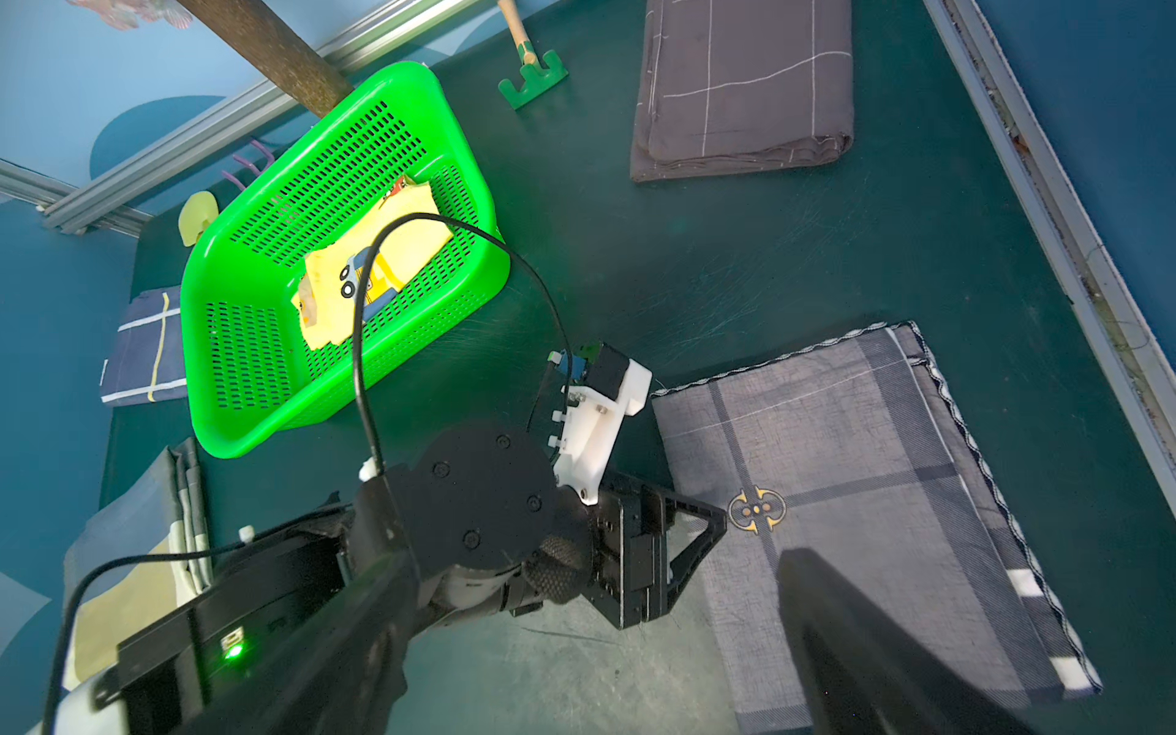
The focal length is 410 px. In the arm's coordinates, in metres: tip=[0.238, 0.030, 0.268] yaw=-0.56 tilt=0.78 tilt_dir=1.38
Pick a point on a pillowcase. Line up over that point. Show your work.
Pillowcase: pixel (859, 478)
Where the gripper would land: (685, 514)
Offset right in the picture ≈ 0.116 m
Offset up in the picture ≈ 0.021 m
Picture right, in the arm's axes = (cos(yaw), sin(yaw)) = (cos(-0.56), sin(-0.56)) = (0.847, -0.531)
Picture up, in the arm's axes = (-sin(yaw), cos(yaw)) = (0.531, 0.847)
Move = offset right × picture right + offset up × picture up = 0.116 × (0.847, -0.531) + 0.021 × (0.531, 0.847) = (0.109, -0.044) m
Goal = tip + move = (0.238, 0.030) + (0.109, -0.044) = (0.347, -0.014) m
Length of the move = √(0.109² + (-0.044)²) = 0.118 m
Lined up already (within 0.02 m)? 0.118 ≥ 0.02, so no
